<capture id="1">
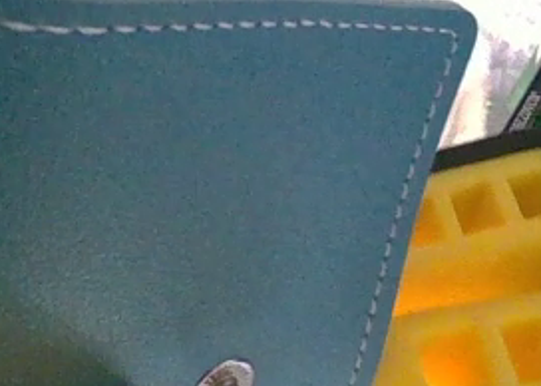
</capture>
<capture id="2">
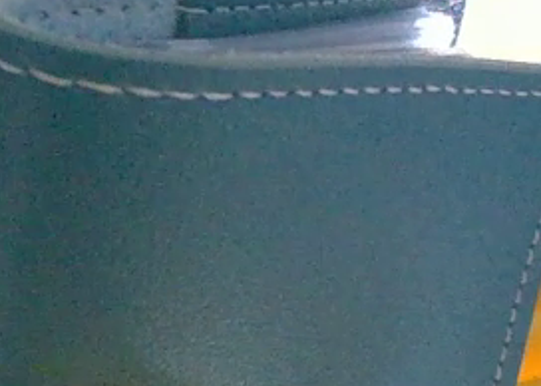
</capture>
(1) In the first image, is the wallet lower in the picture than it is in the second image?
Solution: no
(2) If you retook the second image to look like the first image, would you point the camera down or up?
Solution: down
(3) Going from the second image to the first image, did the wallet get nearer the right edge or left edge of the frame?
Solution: left edge
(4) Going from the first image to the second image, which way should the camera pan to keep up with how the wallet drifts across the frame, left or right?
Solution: right
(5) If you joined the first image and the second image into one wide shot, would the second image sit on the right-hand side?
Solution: no
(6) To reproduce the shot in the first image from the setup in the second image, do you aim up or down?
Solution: down
